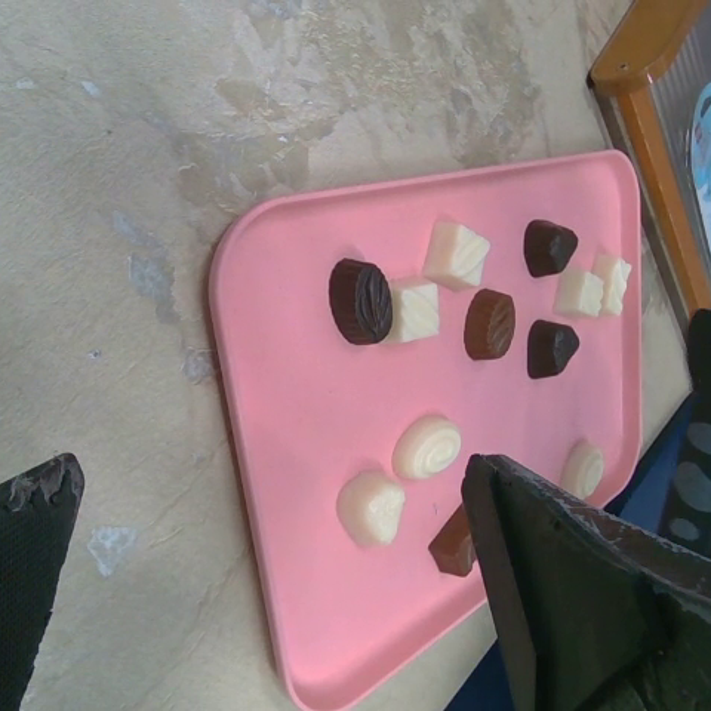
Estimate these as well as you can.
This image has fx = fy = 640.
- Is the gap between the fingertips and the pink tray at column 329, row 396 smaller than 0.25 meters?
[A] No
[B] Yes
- B
